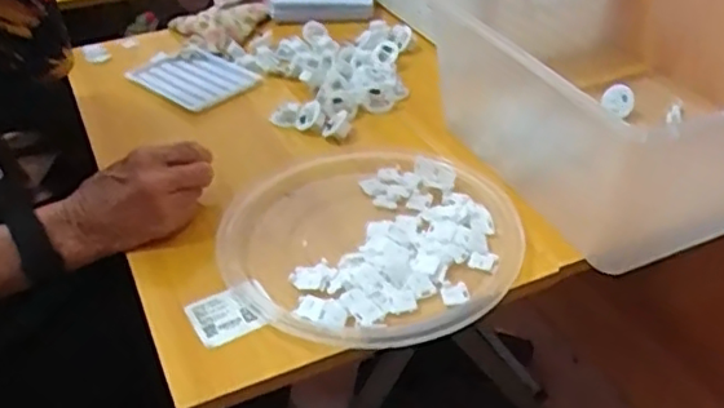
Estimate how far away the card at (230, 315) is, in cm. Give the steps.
Edge pixels: (202, 344), (262, 317)
Actual size ≈ 4.8 cm
Size in the image = √((262 − 202)² + (344 − 317)²) = 66 px
Focal length ≈ 740 px
Distance = focal length × actual size / size in the image = 740 × 4.8 / 66 = 53.8 cm
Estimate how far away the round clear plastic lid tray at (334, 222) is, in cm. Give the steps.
Edge pixels: (215, 246), (526, 246)
Actual size ≈ 26.2 cm
Size in the image = 526 − 215 = 311 px
Distance = focal length × actual size / size in the image = 740 × 26.2 / 311 = 62.3 cm
